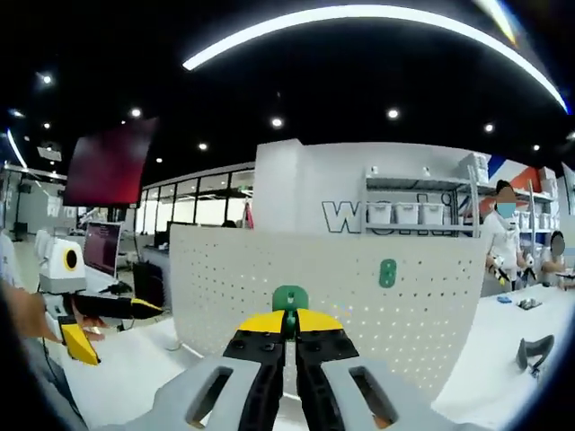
From the camera, how far is the white pegboard at 334,287? Tell me briefly.
About 0.28 m from the camera.
The spot at 366,209 further away than the spot at 251,197? Return a boolean.
false
Guess how far the spot at 367,141 is from the lens. Answer in a sentence.
The spot at 367,141 sits about 2.59 m away.
Give the depth of the spot at 222,173 relative to the camera. Answer in a sentence.
Its depth is about 4.09 m.
Could you estimate how far the spot at 310,161 is from the camera? Answer in a sentence.
It's roughly 2.92 m from the lens.
